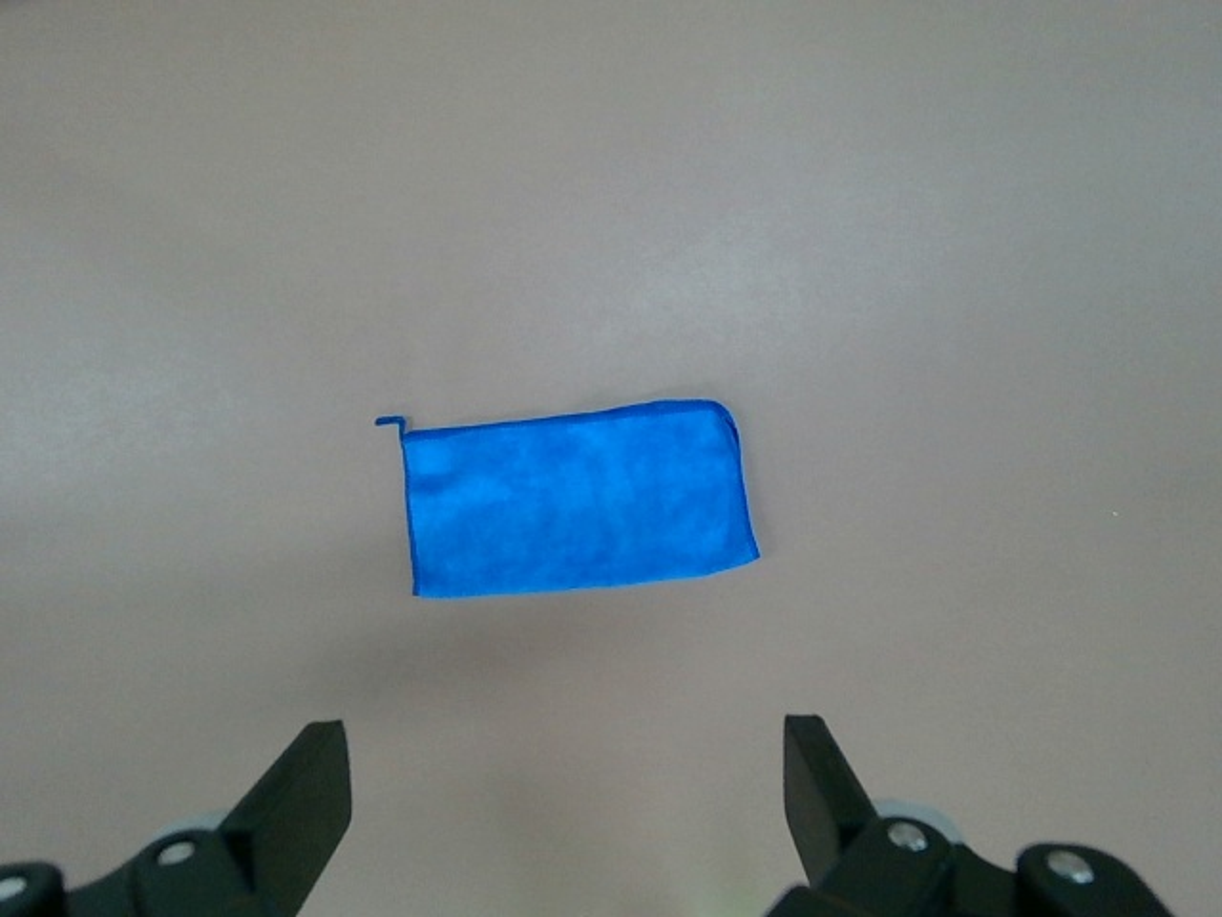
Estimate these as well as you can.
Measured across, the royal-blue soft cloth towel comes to 5.9 in.
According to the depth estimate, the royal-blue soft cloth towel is 24.9 in from the camera.
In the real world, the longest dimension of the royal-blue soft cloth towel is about 11.5 in.
